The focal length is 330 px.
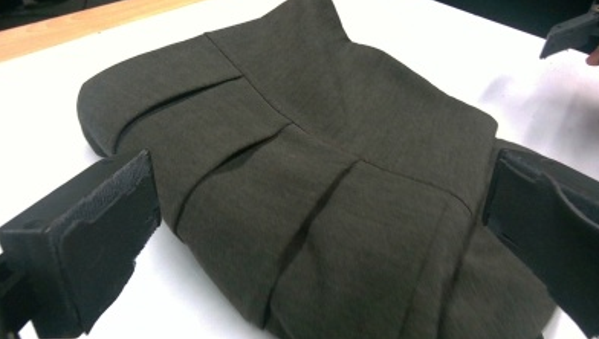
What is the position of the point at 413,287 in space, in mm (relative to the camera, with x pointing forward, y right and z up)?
(128, 44, -46)

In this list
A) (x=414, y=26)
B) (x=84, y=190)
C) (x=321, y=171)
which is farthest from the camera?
(x=414, y=26)

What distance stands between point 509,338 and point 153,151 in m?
0.186

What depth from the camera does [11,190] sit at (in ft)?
0.652

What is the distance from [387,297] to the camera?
5.10 inches

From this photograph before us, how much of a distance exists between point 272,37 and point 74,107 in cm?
16.3

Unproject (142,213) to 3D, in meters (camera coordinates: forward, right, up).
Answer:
(0.078, -0.037, -0.010)

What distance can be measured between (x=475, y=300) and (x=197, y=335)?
0.133 meters

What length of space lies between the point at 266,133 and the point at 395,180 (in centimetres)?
7.6

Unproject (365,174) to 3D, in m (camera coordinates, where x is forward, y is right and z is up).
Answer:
(0.172, 0.034, -0.003)

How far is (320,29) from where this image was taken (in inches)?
9.64

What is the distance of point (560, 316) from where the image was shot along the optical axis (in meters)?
0.191

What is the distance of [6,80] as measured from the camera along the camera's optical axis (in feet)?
0.872

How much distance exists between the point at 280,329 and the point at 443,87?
287mm

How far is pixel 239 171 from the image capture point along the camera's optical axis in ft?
0.567

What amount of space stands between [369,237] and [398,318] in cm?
3.4

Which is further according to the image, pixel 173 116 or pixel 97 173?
pixel 173 116

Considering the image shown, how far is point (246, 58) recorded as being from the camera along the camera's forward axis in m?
0.224

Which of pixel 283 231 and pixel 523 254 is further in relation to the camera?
pixel 283 231

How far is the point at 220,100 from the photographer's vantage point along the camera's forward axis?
7.75 inches

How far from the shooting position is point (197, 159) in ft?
0.546

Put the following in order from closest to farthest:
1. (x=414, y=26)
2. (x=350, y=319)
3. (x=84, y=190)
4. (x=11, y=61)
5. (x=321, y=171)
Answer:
1. (x=84, y=190)
2. (x=350, y=319)
3. (x=321, y=171)
4. (x=11, y=61)
5. (x=414, y=26)

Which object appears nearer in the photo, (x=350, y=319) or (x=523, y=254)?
(x=523, y=254)
